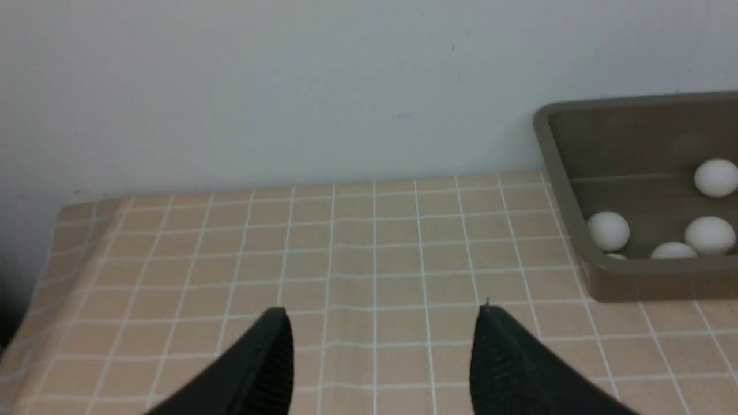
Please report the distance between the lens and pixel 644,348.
43.7 cm.
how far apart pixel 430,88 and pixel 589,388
47.7 cm.
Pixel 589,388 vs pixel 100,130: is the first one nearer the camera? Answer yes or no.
Yes.
